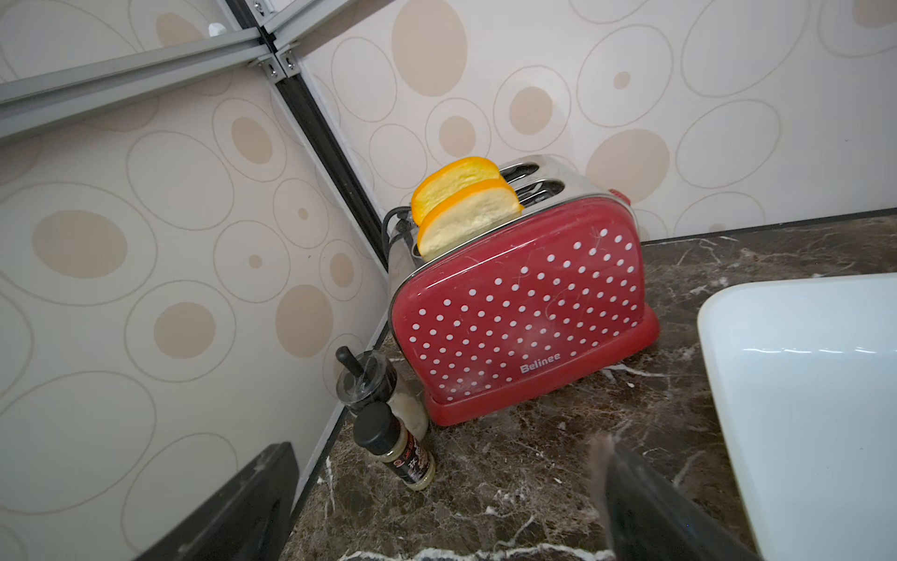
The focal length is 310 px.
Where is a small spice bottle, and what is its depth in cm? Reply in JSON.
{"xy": [381, 435], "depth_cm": 28.1}
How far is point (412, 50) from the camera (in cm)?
43.1
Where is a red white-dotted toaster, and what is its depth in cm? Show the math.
Position in the image: (524, 310)
Endpoints: (393, 331), (637, 234)
Size in the image = √((637 − 393)² + (331 − 234)²) = 263 px
Real size ≈ 23.2 cm
Depth = focal length × real size ÷ size in the image = 310 × 23.2 ÷ 263 = 27.3 cm
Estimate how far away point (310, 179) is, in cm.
52.2
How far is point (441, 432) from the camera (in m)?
0.375
